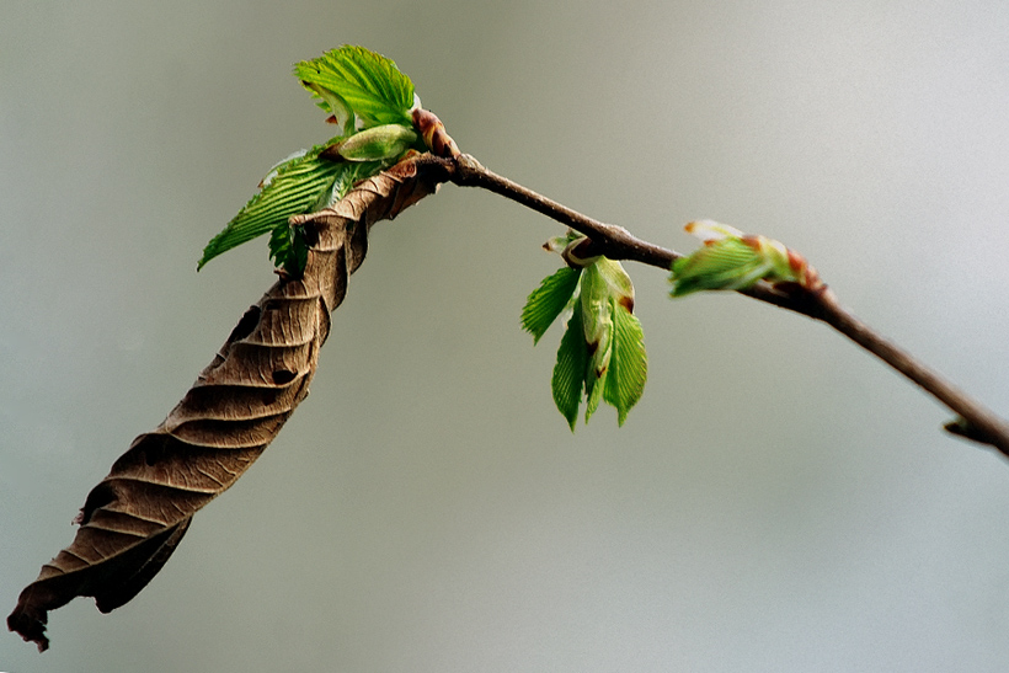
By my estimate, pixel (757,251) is 0.09 m from the camera.
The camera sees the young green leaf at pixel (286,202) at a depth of 0.11 m.
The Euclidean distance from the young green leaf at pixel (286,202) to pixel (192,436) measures 0.03 m.
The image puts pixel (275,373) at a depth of 0.10 m.
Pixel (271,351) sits 0.10 m from the camera.
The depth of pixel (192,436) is 0.10 m.
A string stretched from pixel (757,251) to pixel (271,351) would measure 0.05 m.
